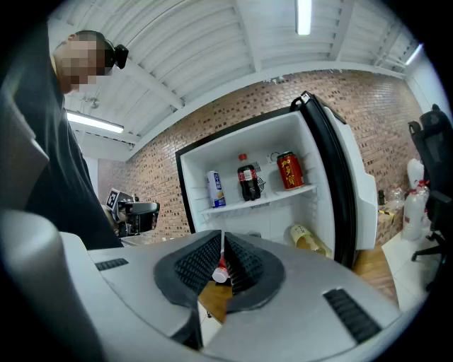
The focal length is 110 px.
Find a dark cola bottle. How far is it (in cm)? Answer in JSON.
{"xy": [247, 182], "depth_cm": 37.5}
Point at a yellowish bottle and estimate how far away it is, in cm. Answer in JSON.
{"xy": [305, 238], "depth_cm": 27.2}
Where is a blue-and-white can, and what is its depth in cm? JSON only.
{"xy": [216, 189], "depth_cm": 40.9}
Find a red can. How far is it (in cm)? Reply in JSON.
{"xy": [289, 171], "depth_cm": 31.7}
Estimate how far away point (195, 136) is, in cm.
169.4
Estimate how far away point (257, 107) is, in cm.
136.7
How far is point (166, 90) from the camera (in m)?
1.437
